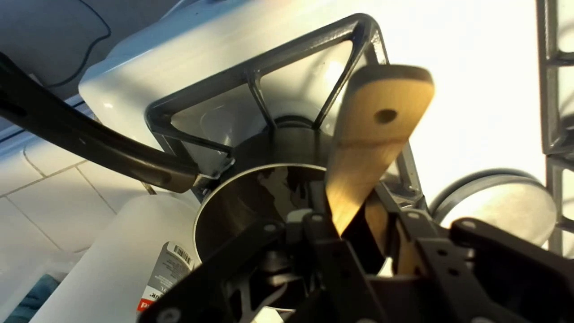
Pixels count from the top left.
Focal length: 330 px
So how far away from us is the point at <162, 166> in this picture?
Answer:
Approximately 25 cm.
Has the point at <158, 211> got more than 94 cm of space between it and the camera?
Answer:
nope
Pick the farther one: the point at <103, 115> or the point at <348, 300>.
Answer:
That would be the point at <103, 115>.
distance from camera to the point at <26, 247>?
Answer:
About 45 cm.
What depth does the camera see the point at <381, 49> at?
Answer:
33 cm from the camera.
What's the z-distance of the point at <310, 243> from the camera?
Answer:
Around 11 cm.
